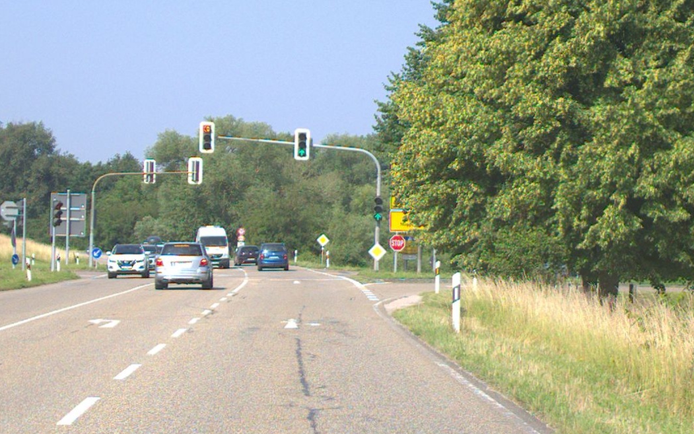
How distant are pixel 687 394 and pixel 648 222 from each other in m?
26.1

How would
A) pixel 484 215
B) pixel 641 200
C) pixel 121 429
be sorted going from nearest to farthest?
pixel 121 429 → pixel 641 200 → pixel 484 215

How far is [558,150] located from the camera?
2013 inches

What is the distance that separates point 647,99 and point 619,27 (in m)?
1.70

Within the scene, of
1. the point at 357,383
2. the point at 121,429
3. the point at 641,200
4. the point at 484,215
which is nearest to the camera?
the point at 121,429

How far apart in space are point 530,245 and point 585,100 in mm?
3393

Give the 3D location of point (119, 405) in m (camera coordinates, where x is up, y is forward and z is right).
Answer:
(-1.67, 20.10, -2.03)

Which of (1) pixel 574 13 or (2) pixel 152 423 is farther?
(1) pixel 574 13

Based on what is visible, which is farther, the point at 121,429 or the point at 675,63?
the point at 675,63

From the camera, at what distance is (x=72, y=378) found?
2411 centimetres

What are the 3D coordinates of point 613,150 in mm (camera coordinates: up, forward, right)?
(1459, 50221, 5892)

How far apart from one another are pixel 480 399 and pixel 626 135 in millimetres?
29381

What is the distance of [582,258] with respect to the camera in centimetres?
5021

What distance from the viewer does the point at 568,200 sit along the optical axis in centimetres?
5047

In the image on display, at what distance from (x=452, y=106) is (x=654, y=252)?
561 centimetres

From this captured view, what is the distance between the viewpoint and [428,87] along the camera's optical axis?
54.1 metres

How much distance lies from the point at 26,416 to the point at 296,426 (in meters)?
2.46

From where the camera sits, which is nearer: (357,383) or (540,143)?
(357,383)

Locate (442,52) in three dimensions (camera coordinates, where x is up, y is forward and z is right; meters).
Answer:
(4.18, 58.08, 2.44)

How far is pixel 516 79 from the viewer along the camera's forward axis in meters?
51.5

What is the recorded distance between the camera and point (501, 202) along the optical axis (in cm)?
5235

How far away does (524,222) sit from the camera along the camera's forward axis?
5147 centimetres

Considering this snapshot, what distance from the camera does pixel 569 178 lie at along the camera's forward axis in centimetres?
5027
